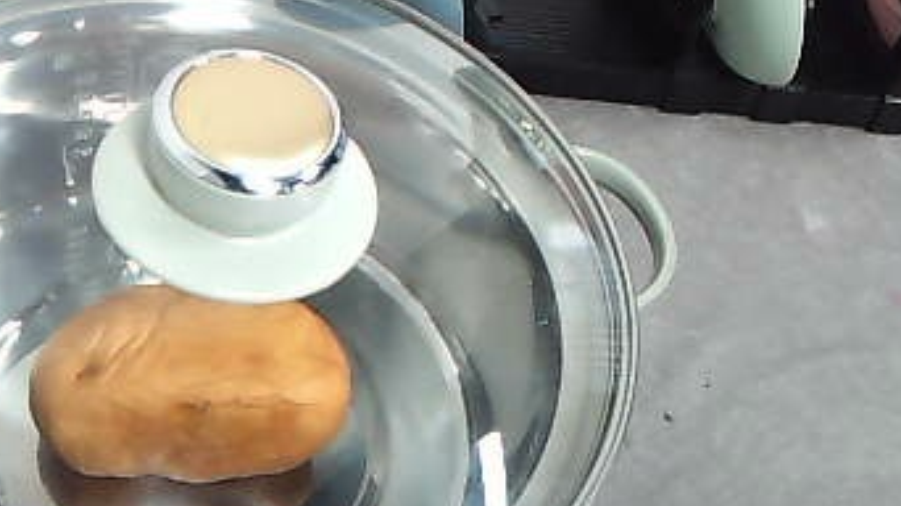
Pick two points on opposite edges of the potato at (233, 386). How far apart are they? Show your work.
Actual span: about 9.2 cm
Edge pixels: (33, 375), (349, 393)
Span in pixels = sqrt((349 - 33)^2 + (393 - 375)^2) = 317 px
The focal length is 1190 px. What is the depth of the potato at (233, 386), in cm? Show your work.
Depth = focal length * actual span / span in pixels = 1190 * 9.2 / 317 = 34.5 cm
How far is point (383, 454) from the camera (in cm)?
42.7
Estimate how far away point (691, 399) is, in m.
0.524
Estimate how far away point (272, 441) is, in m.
0.364
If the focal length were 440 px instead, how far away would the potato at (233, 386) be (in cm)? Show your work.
Depth = focal length * actual span / span in pixels = 440 * 9.2 / 317 = 12.8 cm
